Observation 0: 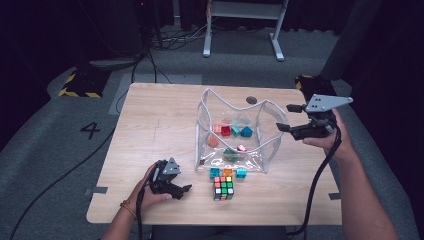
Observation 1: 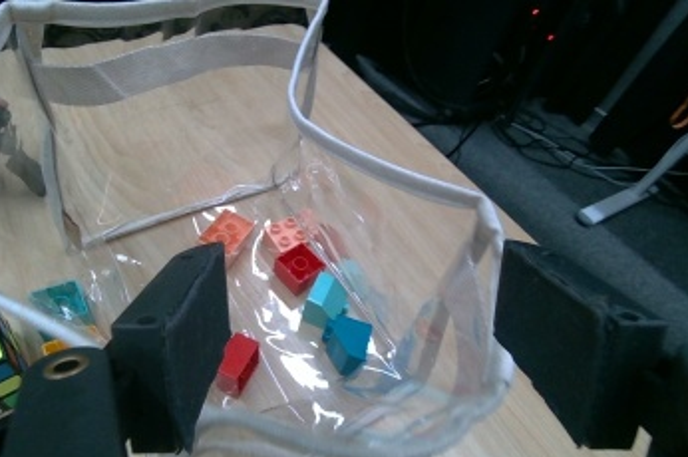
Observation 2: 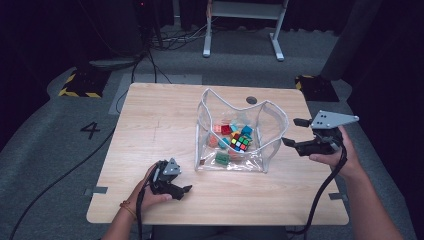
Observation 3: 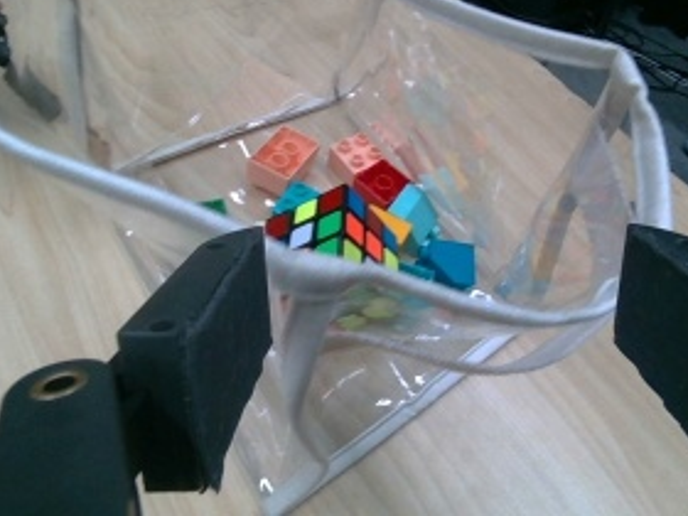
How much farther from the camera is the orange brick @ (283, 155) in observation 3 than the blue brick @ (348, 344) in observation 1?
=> 5.3 centimeters
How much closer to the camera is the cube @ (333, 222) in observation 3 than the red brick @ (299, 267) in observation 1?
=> 9.4 centimeters
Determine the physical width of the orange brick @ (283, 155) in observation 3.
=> 5.4 centimeters
